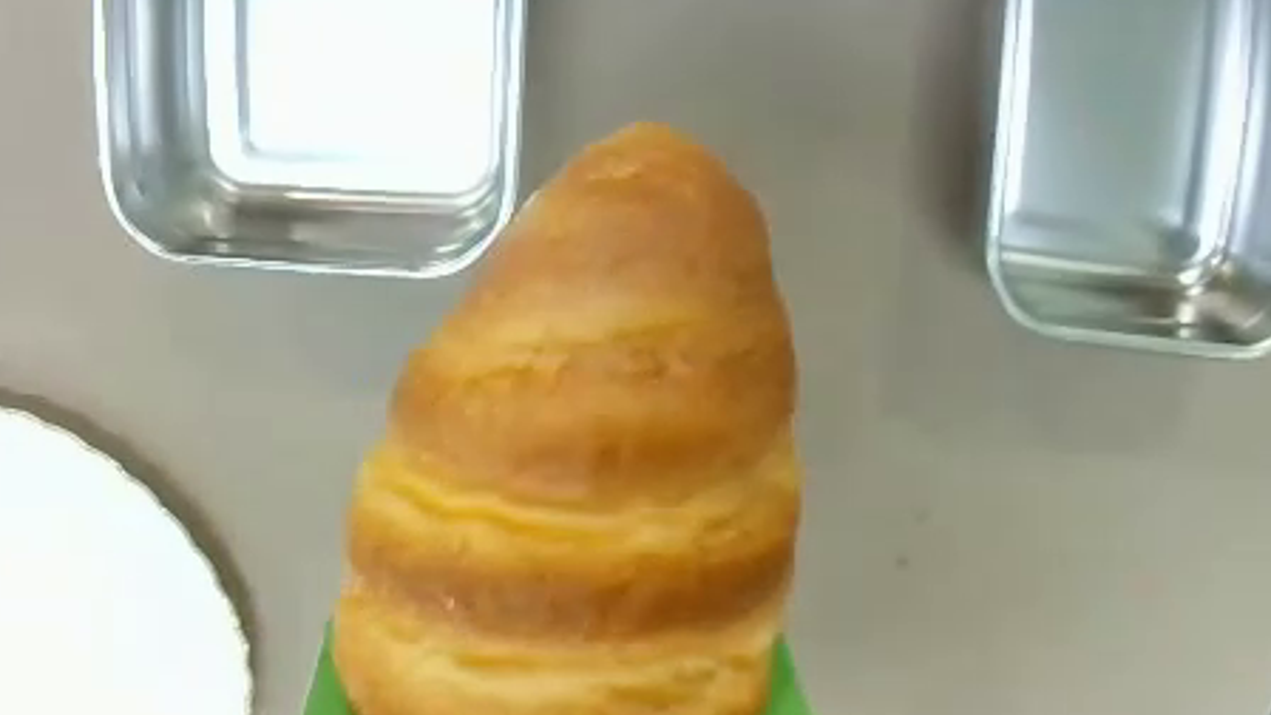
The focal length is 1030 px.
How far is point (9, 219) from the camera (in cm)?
36.1
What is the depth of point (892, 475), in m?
0.353
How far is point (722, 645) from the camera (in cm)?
10.5
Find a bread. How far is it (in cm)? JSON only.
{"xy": [577, 492], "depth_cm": 10.1}
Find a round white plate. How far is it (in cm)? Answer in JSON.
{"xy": [35, 605], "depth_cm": 42.1}
